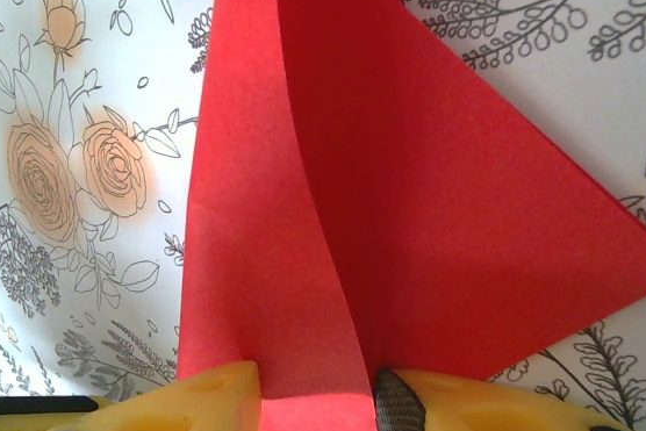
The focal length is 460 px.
Viewed through the wrist-mounted camera, the red paper plane @ (416, 184) is displaced vertically from the gripper's boresight by 0.045 m up.
With respect to the fingers, the red paper plane @ (416, 184) is located on the right.
